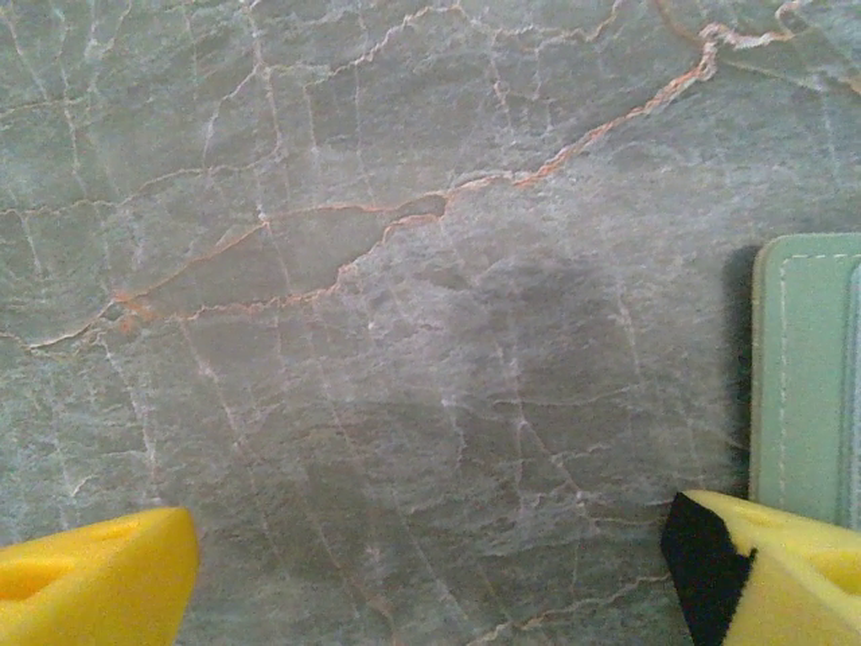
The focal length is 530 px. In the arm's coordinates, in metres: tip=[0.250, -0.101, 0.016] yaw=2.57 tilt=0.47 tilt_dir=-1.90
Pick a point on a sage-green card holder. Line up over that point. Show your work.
Sage-green card holder: at (805, 434)
Going straight down, the gripper lands at: (436, 504)
Offset right in the image ≈ 0.065 m
Offset up in the image ≈ 0.014 m
Image right, in the arm's axes = (cos(yaw), sin(yaw)) = (cos(2.57), sin(2.57)) = (-0.841, 0.541)
Image up, in the arm's axes = (-sin(yaw), cos(yaw)) = (-0.541, -0.841)
Move = offset right × image right + offset up × image up = 0.065 × (-0.841, 0.541) + 0.014 × (-0.541, -0.841) = (-0.062, 0.023) m
Target = tip + move = (0.250, -0.101) + (-0.062, 0.023) = (0.188, -0.078) m
Length of the move = √((-0.062)² + 0.023²) = 0.066 m
Already lined up (within 0.02 m)? 0.066 ≥ 0.02, so no
